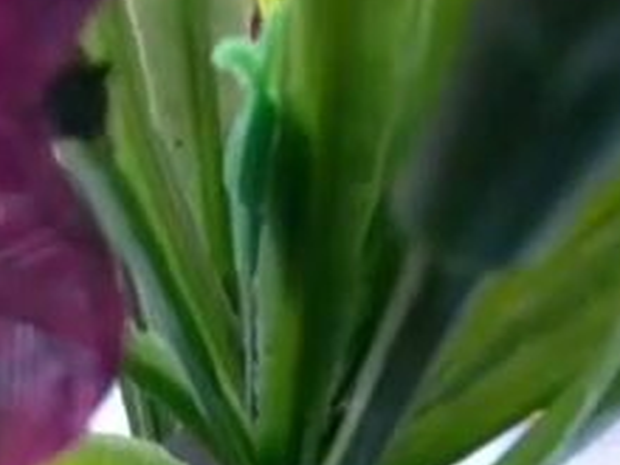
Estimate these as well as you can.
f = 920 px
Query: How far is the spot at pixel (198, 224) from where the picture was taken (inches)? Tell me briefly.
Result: I'd estimate 3.3 in.
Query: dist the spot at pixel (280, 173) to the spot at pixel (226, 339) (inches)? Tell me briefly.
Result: Around 0.7 in.
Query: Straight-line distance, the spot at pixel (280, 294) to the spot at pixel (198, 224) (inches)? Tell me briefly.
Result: I get 0.4 in.
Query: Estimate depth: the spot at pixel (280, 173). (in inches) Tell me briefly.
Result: Around 3.1 in.
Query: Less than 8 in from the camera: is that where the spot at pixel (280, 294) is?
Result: yes
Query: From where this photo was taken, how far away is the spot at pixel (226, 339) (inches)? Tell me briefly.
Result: Around 3.3 in.
